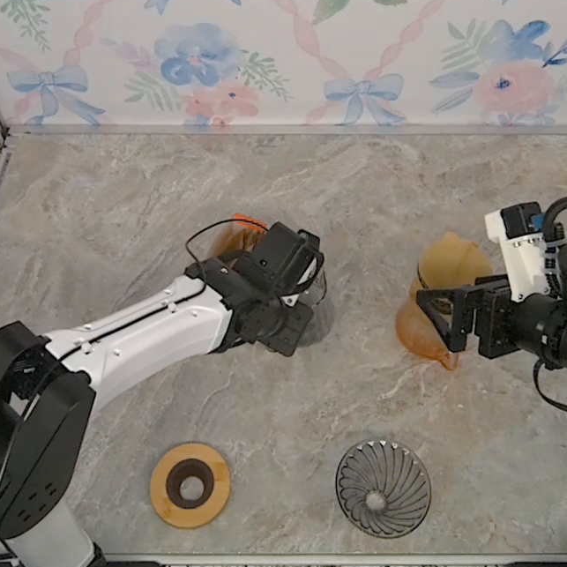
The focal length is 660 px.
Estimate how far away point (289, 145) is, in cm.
122.8
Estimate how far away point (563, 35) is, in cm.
113.7
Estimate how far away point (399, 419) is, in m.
0.90
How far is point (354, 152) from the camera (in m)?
1.22
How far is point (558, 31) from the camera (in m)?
1.14
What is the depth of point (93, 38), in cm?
113.2
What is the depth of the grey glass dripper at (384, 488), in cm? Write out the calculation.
Physical span ≈ 10.6 cm
Opposite edges: (341, 467), (426, 509)
Span in pixels = √((426 − 341)² + (509 − 467)²) = 95 px
Distance from the camera = focal length × physical span / span in pixels = 660 × 10.6 / 95 = 73.6 cm
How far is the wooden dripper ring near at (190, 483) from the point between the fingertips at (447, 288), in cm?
41.2
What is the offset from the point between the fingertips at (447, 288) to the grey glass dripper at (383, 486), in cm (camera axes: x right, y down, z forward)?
-5.8, 25.6, 8.2
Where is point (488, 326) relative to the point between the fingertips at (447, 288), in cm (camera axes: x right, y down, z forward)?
1.1, 2.1, -10.8
